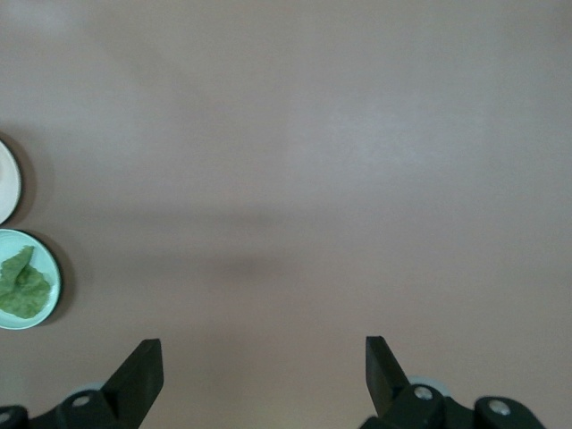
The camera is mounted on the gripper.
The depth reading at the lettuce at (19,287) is 66.4 cm.
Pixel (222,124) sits 61.0 cm from the camera.
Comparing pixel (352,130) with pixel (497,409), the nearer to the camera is pixel (497,409).
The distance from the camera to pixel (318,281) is 63.1 cm.
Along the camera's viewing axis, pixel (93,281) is 66.7 cm out.
